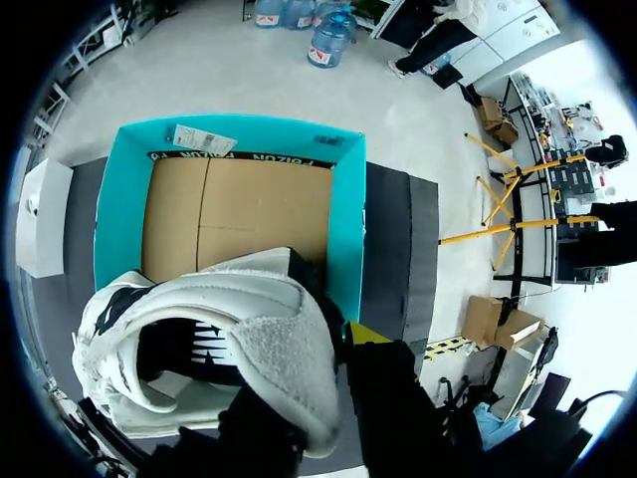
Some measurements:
Q1. I'd like the distance from the camera to pixel (x=467, y=176). Answer in metres. Tell me briefly.
A1. The z-distance from the camera to pixel (x=467, y=176) is 1.60 m.

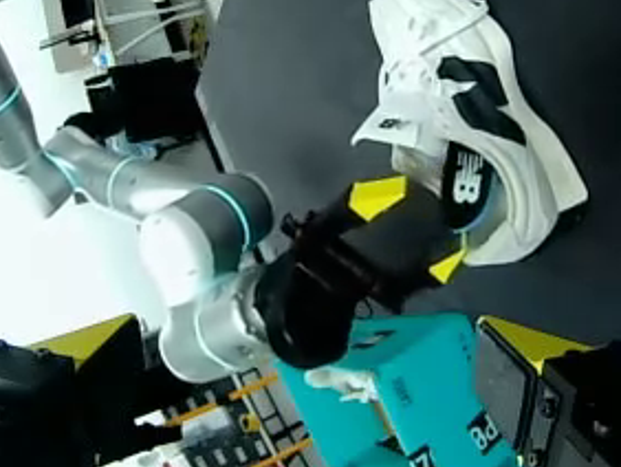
Q2. I'd like the distance from the camera to pixel (x=135, y=56). Answer in metres. Tell me briefly.
A2. The z-distance from the camera to pixel (x=135, y=56) is 3.38 m.

